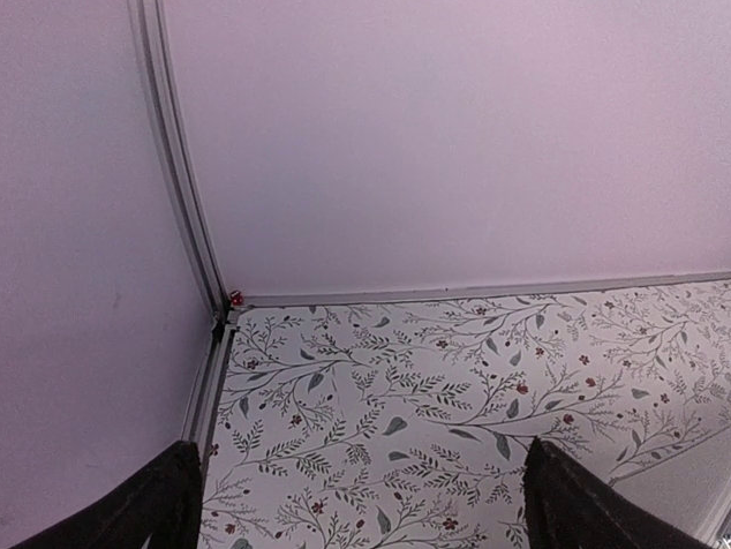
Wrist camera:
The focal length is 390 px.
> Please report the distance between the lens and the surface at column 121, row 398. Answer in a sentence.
The surface at column 121, row 398 sits about 34.0 cm away.
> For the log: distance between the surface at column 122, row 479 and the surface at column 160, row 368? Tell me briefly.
About 15.1 cm apart.
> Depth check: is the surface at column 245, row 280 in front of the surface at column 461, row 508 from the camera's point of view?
No.
